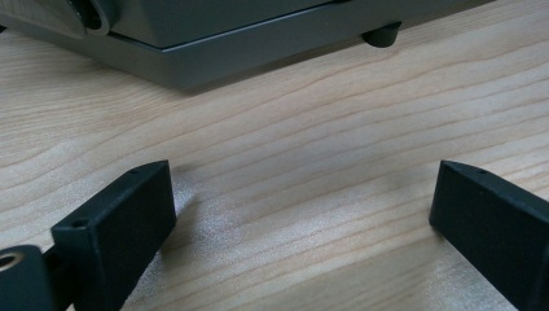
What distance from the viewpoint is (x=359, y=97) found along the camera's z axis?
156 millimetres

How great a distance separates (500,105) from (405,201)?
0.085 m

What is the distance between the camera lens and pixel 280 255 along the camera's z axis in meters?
0.117

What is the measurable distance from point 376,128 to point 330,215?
0.054 metres

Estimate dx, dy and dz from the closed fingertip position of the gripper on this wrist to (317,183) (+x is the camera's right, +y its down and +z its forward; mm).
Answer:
(11, 5, 19)

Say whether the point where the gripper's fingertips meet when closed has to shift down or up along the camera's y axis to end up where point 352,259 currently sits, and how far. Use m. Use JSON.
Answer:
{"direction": "down", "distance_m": 0.036}

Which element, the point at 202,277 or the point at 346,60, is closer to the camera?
the point at 202,277

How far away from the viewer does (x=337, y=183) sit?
132 millimetres

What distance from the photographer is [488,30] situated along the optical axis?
0.184 meters

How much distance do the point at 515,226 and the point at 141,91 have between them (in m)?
0.172

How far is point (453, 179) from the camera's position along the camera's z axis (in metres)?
0.085

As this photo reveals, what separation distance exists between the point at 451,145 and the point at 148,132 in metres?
0.156

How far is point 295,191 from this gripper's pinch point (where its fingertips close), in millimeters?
19

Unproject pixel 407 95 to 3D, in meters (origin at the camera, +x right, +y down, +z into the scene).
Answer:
(0.074, -0.034, 0.157)

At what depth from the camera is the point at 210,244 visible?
12.0cm

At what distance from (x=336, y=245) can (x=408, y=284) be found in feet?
0.103

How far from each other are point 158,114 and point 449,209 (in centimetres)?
14.1

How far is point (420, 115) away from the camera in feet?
0.492

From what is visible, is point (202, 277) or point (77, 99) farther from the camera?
point (77, 99)

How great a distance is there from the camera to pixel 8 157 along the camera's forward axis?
0.459ft

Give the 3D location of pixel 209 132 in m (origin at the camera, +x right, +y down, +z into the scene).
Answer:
(-0.034, -0.012, 0.147)

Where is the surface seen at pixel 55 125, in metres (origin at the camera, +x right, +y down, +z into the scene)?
(-0.118, -0.017, 0.150)

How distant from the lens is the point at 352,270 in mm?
114

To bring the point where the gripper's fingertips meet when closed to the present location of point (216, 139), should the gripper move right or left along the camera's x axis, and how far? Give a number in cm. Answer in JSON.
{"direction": "left", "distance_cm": 3.9}
